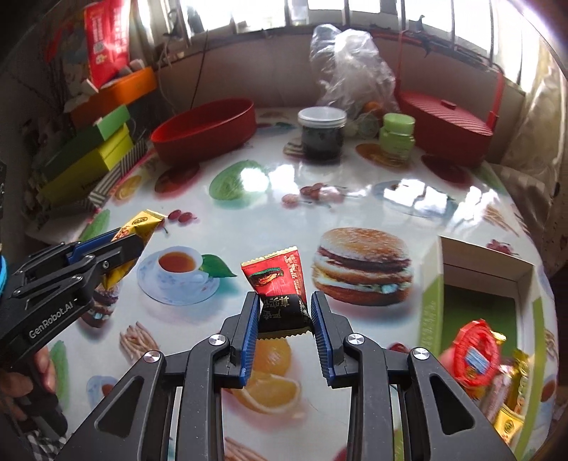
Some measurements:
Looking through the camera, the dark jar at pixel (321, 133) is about 0.28 metres away.
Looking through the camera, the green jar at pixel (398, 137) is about 0.26 metres away.
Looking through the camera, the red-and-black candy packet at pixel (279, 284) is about 0.12 metres away.
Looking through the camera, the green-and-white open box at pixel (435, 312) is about 0.12 metres away.
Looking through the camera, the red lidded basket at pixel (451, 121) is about 0.24 metres away.
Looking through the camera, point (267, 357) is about 0.15 metres away.
